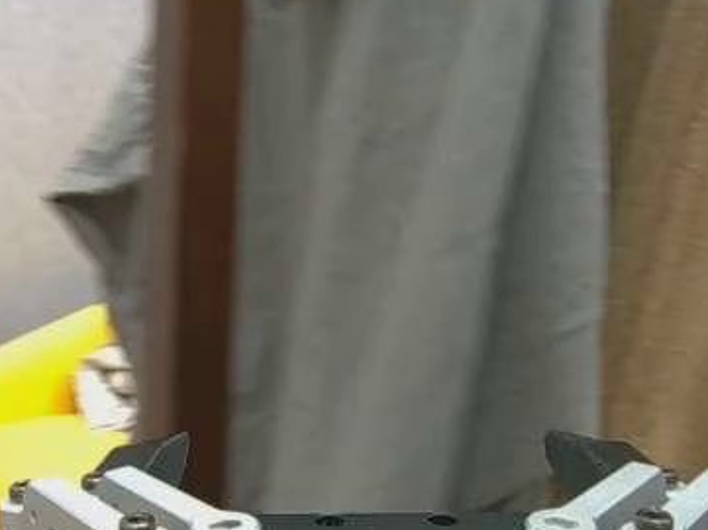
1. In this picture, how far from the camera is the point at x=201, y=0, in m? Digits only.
0.487
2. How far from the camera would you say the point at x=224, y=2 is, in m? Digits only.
0.486
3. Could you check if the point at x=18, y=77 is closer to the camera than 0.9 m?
no
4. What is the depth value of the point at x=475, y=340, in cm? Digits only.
30.7
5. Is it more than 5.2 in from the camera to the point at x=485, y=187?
yes
